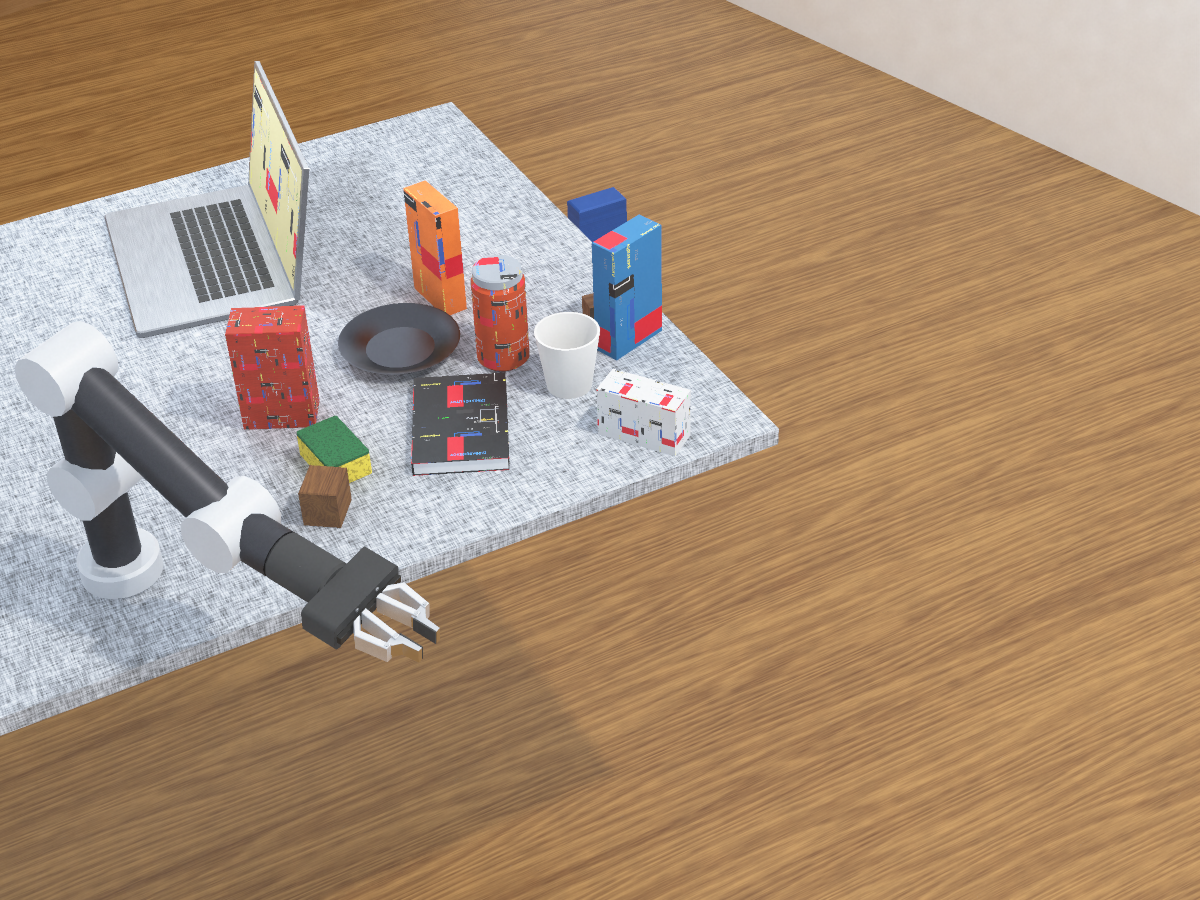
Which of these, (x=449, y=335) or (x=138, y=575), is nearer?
(x=138, y=575)

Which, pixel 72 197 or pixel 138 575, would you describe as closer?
pixel 138 575

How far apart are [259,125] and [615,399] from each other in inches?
31.94

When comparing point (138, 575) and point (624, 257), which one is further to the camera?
point (624, 257)

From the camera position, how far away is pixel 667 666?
10.744 feet

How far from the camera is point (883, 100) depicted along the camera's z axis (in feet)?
16.139

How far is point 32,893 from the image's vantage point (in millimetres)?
2917

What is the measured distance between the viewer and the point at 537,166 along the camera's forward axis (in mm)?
4691

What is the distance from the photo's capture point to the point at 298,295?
2560 millimetres

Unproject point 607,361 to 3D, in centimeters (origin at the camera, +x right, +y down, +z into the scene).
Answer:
(1.0, -12.3, 244.4)

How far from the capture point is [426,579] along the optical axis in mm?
3473

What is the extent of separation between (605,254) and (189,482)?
0.691 meters

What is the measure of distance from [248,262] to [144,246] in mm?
175

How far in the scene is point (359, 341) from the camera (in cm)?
248.1

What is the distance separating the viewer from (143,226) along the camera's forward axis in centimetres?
272.5

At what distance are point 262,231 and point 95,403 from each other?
84.1 cm

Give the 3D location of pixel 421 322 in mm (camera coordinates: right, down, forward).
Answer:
(-254, -181, 2513)
